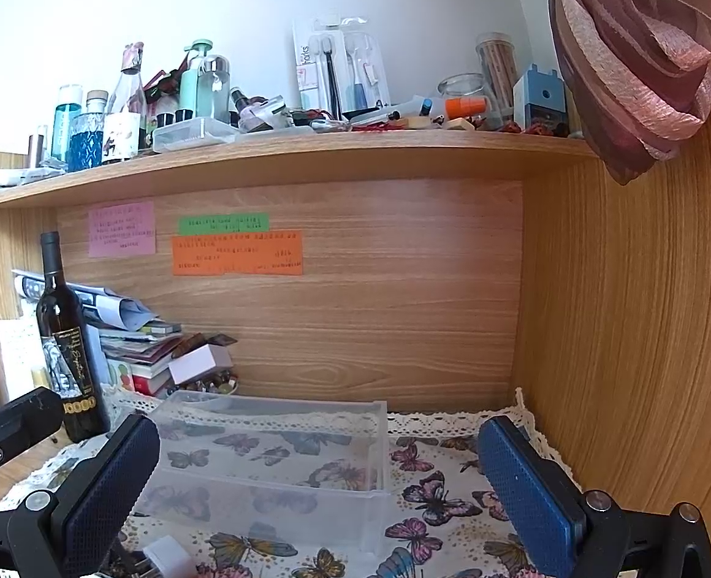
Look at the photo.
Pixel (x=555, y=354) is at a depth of 15.4 in.
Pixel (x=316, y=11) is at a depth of 19.0 in.
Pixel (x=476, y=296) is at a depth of 20.6 in.
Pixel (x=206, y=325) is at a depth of 21.7 in.
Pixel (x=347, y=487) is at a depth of 14.1 in.
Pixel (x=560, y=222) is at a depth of 15.0 in.
